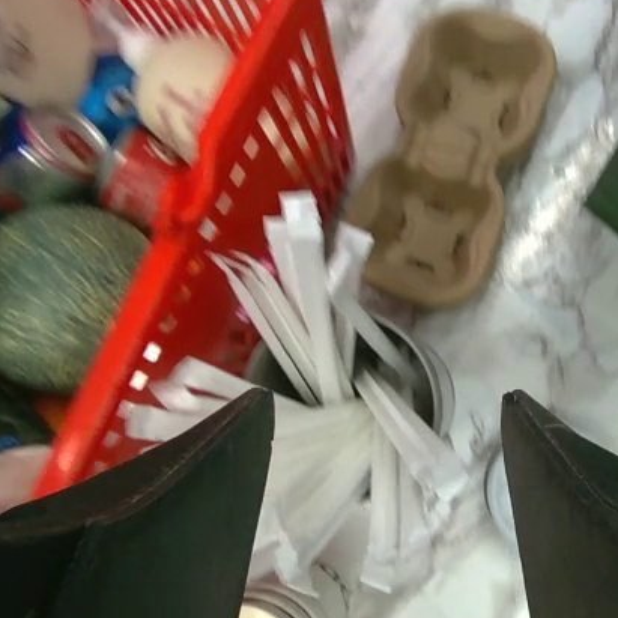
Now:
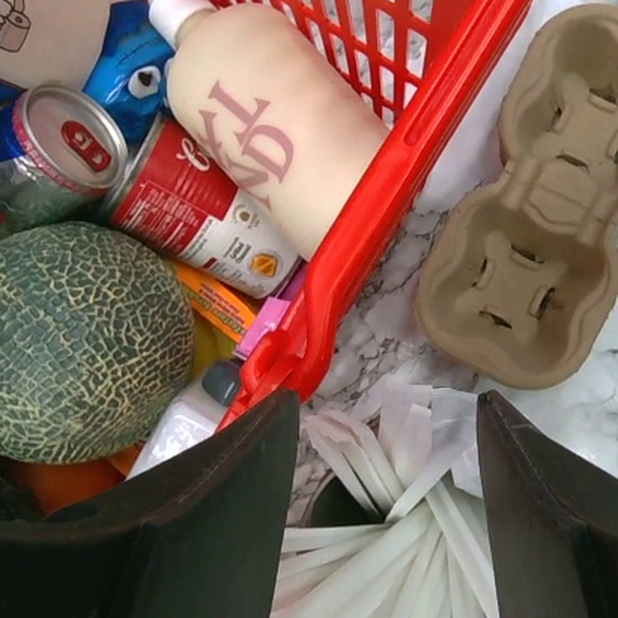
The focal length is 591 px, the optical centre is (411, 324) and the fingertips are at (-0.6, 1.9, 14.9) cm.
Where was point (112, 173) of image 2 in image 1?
[98, 163]
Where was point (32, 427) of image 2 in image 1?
[41, 342]
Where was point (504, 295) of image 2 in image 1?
[424, 243]
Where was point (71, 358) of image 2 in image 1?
[68, 286]
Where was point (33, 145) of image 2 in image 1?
[39, 141]
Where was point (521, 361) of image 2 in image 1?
[435, 285]
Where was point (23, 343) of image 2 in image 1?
[32, 276]
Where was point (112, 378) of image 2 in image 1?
[99, 302]
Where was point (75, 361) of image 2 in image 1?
[72, 288]
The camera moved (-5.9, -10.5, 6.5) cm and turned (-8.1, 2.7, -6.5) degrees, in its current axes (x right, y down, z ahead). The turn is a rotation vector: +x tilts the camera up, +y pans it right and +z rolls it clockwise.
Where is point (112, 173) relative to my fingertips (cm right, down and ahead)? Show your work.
Same point in image 1: (98, 163)
Lens distortion: small
With the camera's turn undone = (98, 163) rotated by (8.1, -2.7, 6.5) degrees = (70, 23)
Disparity in y = 23 - 173 = -150 px
Pixels from centre = 23 - 324 = -301 px
Depth = (focal length × move down - pixels from centre × move ahead) / disparity = (591 × (-10.5) - (-301) × 6.5) / (-150) = (-6205.5 - (-1956.5)) / (-150) = -4249 / (-150) = 28.3 cm
Right of the camera ≈ -14.5 cm
Down from the camera ≈ -7.3 cm
Offset = (right, down, depth) - fingertips = (-14.5, -7.3, 28.3) - (-0.6, 1.9, 14.9) = (-13.9, -9.2, 13.4) cm
Between the fingers? no
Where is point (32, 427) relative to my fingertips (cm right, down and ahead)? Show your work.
Same point in image 1: (41, 342)
Lens distortion: small
With the camera's turn undone = (41, 342) rotated by (8.1, -2.7, 6.5) degrees = (2, 212)
Disparity in y = 212 - 427 = -215 px
Pixels from centre = 212 - 324 = -112 px
Depth = (focal length × move down - pixels from centre × move ahead) / disparity = (591 × (-10.5) - (-112) × 6.5) / (-215) = (-6205.5 - (-728)) / (-215) = -5477.5 / (-215) = 25.5 cm
Right of the camera ≈ -16.6 cm
Down from the camera ≈ 4.5 cm
Offset = (right, down, depth) - fingertips = (-16.6, 4.5, 25.5) - (-0.6, 1.9, 14.9) = (-16.0, 2.6, 10.6) cm
Between the fingers? no
